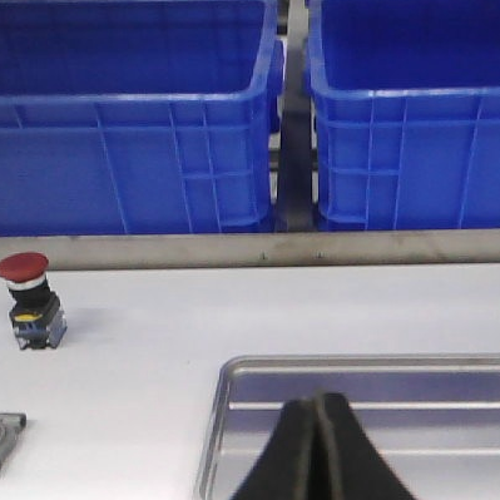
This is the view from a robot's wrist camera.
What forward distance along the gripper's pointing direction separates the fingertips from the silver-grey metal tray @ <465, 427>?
Looks like 26.2 cm.
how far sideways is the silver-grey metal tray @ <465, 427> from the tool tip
Maybe 10.5 cm to the right.
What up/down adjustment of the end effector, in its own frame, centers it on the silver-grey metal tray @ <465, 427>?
Go 17.5 cm down.
